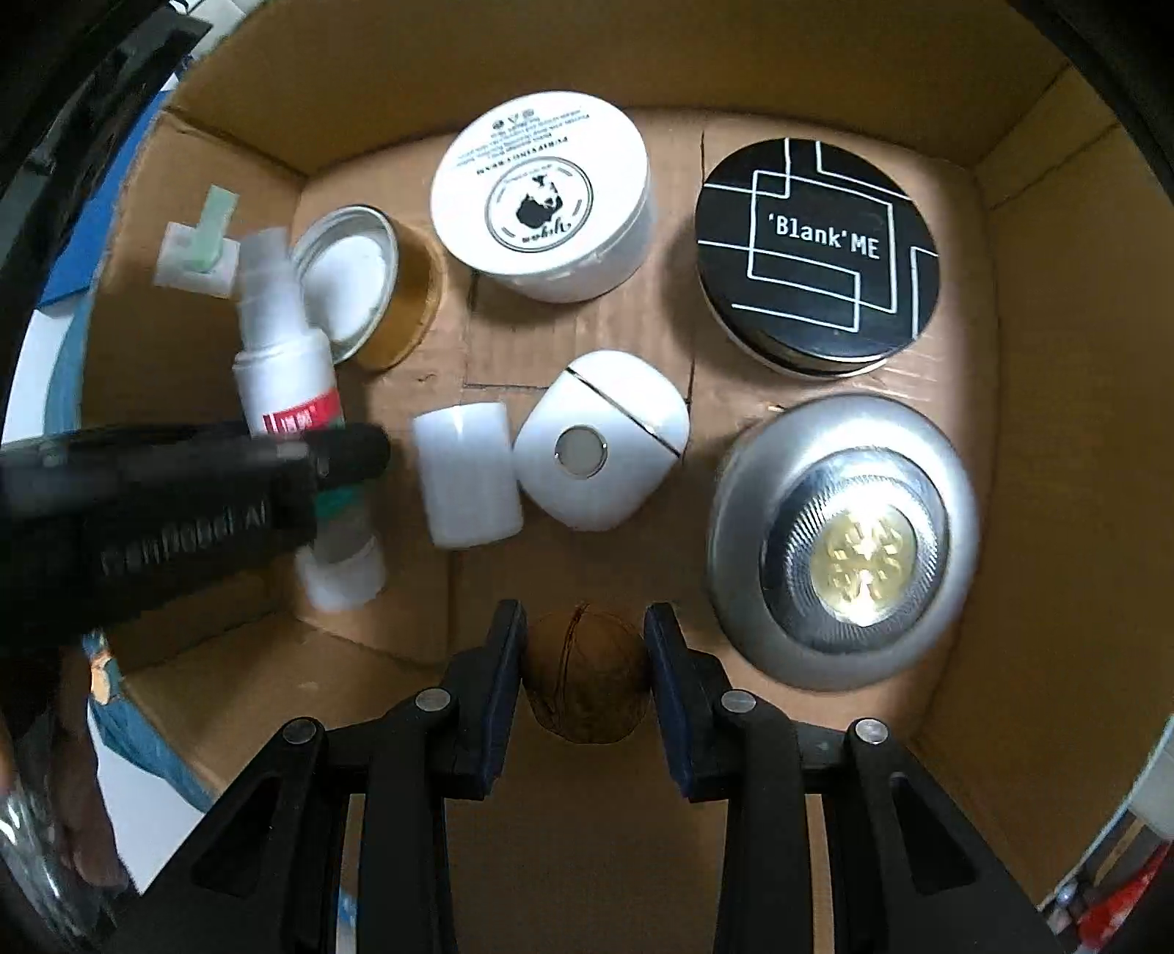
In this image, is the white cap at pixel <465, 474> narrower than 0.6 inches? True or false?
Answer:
False.
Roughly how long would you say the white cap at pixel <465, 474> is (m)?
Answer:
0.042 meters.
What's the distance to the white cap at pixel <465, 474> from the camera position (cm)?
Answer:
12.7 centimeters.
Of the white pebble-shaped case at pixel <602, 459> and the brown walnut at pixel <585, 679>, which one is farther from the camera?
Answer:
The white pebble-shaped case.
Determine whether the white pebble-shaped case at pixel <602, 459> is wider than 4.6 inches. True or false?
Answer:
False.
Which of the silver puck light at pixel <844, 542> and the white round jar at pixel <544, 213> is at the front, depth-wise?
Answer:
The silver puck light.
